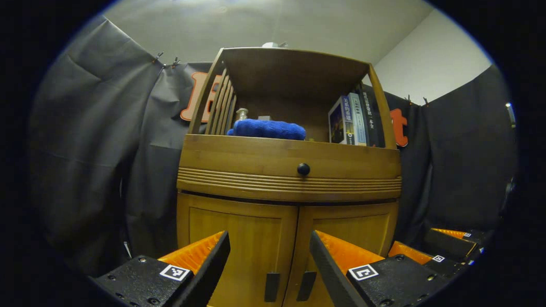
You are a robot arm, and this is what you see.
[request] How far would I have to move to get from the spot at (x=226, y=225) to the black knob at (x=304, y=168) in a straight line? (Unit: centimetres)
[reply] about 20.8 centimetres
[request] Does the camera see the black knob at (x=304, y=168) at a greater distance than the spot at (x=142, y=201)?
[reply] no
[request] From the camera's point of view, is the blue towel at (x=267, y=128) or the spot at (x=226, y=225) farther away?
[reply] the blue towel at (x=267, y=128)
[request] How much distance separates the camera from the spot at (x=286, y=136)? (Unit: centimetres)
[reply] about 37.9 centimetres
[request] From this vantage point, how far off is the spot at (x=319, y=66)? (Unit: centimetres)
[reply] about 53.8 centimetres
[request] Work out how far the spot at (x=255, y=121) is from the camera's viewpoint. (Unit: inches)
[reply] about 15.3 inches
